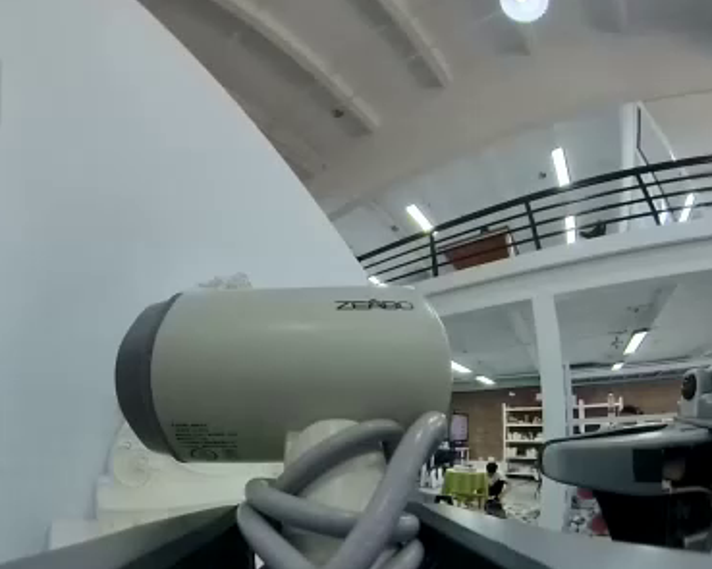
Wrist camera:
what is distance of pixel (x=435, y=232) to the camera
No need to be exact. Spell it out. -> three hundred ninety-eight centimetres
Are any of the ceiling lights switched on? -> Yes, several ceiling lights are on.
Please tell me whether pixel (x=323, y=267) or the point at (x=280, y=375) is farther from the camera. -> pixel (x=323, y=267)
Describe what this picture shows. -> A pale hair dryer with a grey coiled-up cord sits in front of the camera in a large white indoor space with an upper level, shelves and a person in the background.
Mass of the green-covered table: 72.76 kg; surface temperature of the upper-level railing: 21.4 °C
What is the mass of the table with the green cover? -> 72.76 kg
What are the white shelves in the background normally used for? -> Storing or displaying items.
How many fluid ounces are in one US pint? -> 16 fluid ounces
